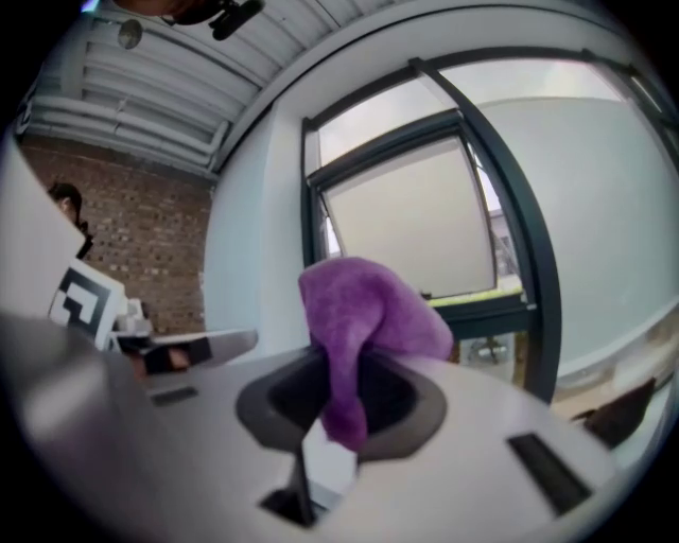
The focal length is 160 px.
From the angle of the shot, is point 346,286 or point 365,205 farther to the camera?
point 365,205

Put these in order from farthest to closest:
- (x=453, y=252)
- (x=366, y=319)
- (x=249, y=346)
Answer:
(x=453, y=252)
(x=249, y=346)
(x=366, y=319)

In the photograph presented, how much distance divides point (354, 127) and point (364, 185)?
0.467 metres

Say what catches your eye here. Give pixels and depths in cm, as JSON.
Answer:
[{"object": "purple cloth", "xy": [365, 317], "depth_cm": 9.4}]

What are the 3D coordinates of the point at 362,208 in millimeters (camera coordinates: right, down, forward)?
(108, -327, 843)

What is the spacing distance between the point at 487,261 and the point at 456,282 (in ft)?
0.590

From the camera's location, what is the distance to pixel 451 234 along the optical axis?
25.94 inches

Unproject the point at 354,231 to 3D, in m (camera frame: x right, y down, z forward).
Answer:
(0.071, -0.208, 0.902)

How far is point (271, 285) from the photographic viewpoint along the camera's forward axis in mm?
599

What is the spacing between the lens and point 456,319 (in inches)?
16.71

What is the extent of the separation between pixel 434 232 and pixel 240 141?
179.6cm

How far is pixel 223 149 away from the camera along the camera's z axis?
44.68 inches

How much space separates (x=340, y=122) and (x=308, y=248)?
973mm

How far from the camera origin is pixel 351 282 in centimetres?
9.9

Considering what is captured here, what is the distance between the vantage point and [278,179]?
716 mm

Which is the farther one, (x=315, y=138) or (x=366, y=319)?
(x=315, y=138)

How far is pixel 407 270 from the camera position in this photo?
807mm

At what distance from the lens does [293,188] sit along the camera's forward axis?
80.1 cm
